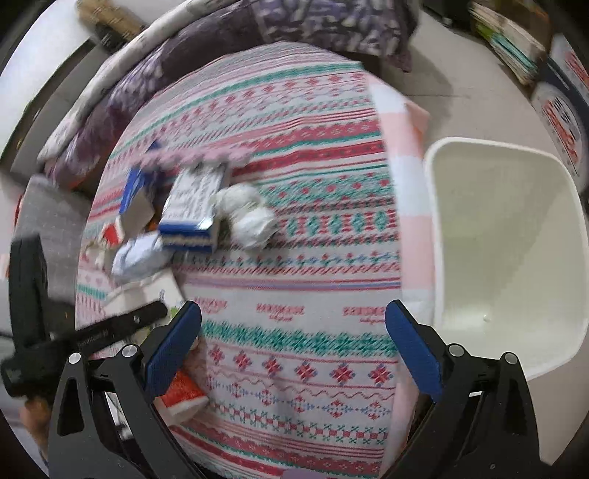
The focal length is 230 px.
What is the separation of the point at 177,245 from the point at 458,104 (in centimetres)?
73.2

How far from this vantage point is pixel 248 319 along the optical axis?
0.19 meters

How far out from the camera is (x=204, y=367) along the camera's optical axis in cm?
19.5

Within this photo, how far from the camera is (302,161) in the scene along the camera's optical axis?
21.5 cm

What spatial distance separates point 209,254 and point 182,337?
5.77 inches

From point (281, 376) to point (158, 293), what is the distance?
147mm

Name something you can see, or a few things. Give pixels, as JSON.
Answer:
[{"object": "white bin", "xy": [508, 254]}]

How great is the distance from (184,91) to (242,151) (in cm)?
29.4

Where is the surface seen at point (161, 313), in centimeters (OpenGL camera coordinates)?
(-12.8, -7.0, -18.4)

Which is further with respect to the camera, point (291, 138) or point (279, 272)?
point (291, 138)

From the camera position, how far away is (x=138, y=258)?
0.20 m

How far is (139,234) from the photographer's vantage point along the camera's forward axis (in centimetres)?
22.7

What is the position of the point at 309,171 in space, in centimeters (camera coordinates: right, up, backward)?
(1.4, 6.6, -21.0)

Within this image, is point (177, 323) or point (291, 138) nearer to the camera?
point (177, 323)

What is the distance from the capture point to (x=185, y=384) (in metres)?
0.17

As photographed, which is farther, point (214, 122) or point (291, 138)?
point (214, 122)

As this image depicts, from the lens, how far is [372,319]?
0.525ft

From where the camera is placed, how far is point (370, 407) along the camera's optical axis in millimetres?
139
